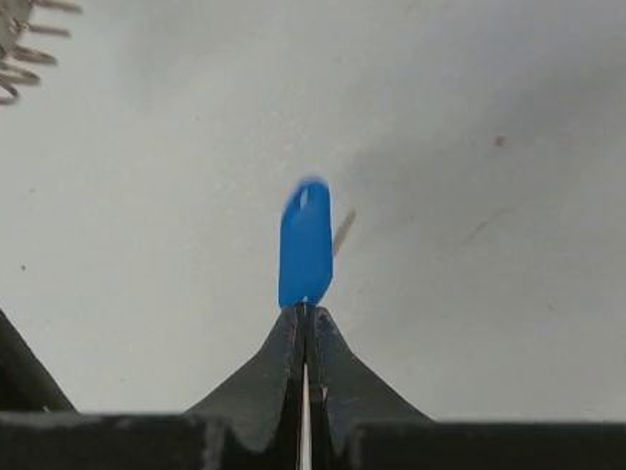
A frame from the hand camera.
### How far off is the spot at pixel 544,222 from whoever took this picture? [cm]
Looks like 24.7 cm.

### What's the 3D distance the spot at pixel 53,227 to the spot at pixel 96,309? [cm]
Straight line: 4.6 cm.

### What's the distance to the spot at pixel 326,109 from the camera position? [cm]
It's roughly 25.1 cm from the lens.

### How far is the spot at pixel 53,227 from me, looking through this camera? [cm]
Its depth is about 28.0 cm.

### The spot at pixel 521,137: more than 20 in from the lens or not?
No

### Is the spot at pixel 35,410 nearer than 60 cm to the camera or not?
Yes

